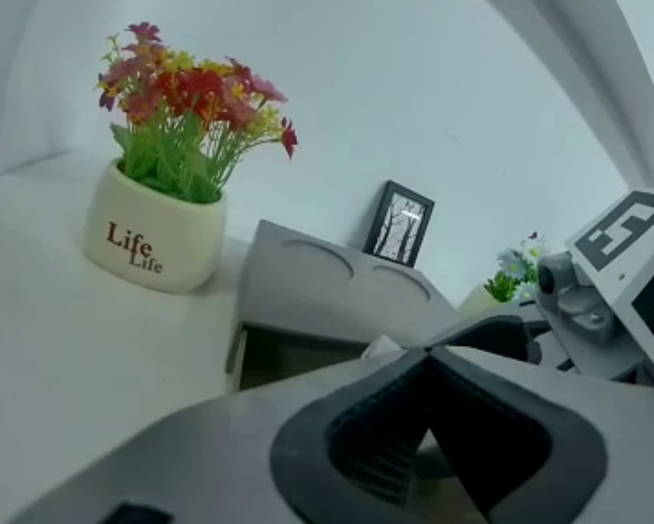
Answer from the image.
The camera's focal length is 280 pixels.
For this image, determine the depth of the spot at (x=566, y=92). In millimeters, please. Roughly is fine.

approximately 425 millimeters

Give me the direct distance from the spot at (x=288, y=336) to the spot at (x=651, y=233). In millimeters, please. Roughly is fine.

approximately 206 millimeters

Give me the depth of the spot at (x=174, y=334). In millimeters, please. Roughly is fine.

approximately 218 millimeters

How much distance lies between the spot at (x=174, y=334) and the spot at (x=601, y=167), point to point? In millimeters, please. Roughly is fine.

approximately 1082 millimeters

How far into the scene is the spot at (x=288, y=336), counting from the camera? In millimeters, please. Roughly is fine.

approximately 189 millimeters

